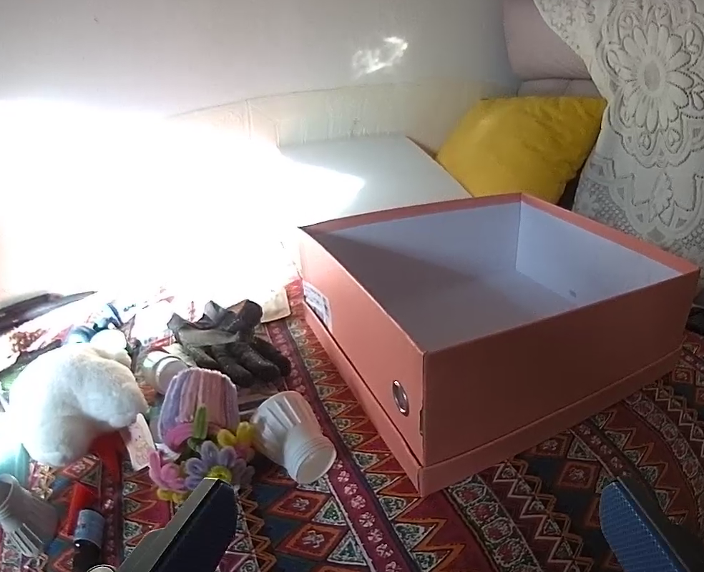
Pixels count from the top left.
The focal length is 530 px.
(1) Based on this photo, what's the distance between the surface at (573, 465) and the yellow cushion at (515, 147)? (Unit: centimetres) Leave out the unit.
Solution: 63.4
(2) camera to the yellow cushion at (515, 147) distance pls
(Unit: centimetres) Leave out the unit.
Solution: 81.1
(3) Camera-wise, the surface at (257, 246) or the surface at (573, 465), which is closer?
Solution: surface at (573, 465)
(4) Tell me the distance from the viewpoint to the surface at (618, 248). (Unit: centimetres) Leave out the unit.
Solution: 50.0
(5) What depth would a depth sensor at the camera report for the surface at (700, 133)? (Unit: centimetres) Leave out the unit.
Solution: 55.0
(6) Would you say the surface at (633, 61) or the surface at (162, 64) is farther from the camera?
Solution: surface at (162, 64)
